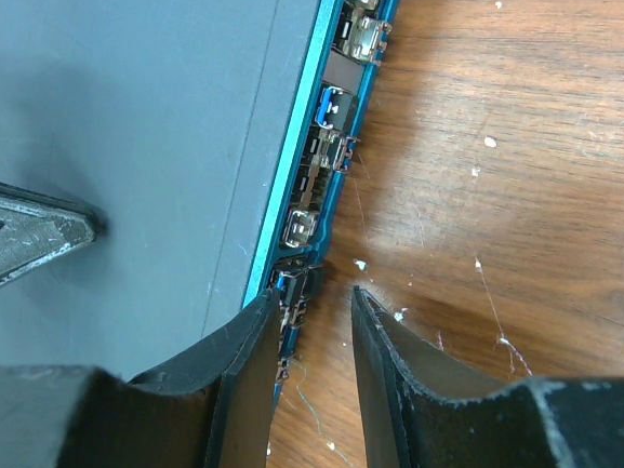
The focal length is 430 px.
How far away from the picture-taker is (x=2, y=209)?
0.180 meters

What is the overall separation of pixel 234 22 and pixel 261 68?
0.021 m

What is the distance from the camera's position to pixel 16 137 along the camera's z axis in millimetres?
242

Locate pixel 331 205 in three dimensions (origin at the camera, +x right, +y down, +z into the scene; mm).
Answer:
(8, -11, 175)

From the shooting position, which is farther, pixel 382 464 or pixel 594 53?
pixel 594 53

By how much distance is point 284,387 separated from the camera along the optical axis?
20.4 cm

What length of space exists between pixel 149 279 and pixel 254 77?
3.88 inches

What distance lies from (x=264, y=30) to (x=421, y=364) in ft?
0.377

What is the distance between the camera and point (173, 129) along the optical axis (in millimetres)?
169

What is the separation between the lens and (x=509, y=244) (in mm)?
142

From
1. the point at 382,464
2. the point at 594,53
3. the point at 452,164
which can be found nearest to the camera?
the point at 382,464

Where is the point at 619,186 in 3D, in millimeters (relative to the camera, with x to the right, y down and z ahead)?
(91, -14, 124)

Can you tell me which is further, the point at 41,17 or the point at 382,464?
the point at 41,17

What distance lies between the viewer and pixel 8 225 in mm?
182

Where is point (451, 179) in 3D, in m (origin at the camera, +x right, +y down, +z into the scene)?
(0.050, -0.019, 0.152)

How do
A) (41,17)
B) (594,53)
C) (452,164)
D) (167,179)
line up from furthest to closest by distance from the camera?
1. (41,17)
2. (167,179)
3. (452,164)
4. (594,53)

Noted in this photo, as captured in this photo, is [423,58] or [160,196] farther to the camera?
[160,196]

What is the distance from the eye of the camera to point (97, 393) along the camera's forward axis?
3.5 centimetres

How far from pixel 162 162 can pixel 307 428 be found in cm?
13.7

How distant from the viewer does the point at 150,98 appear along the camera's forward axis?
175 mm

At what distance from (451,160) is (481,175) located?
0.012m

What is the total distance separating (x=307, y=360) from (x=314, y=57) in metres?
0.129

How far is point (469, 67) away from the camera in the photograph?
14.5cm
